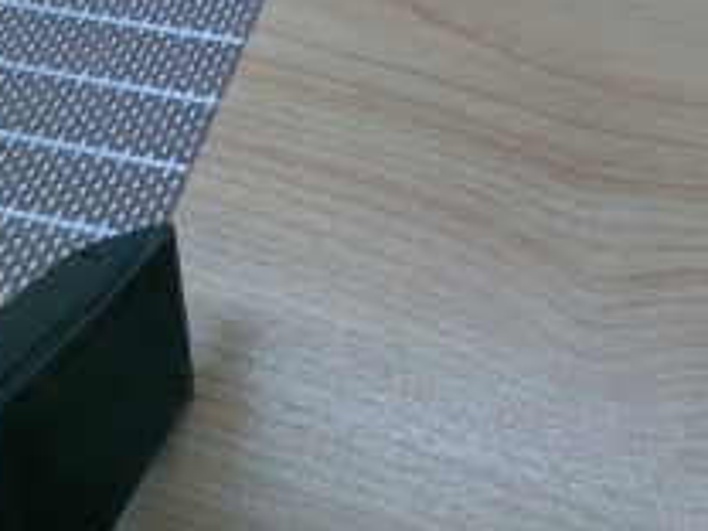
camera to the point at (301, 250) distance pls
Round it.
The camera is 4 in from the point at (301, 250).
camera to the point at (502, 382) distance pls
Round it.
The camera is 4 in from the point at (502, 382).
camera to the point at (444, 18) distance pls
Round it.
The camera is 5 in from the point at (444, 18).
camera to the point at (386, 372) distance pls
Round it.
The camera is 4 in from the point at (386, 372).
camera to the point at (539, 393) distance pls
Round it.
The camera is 4 in from the point at (539, 393).
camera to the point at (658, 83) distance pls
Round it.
The camera is 5 in from the point at (658, 83).
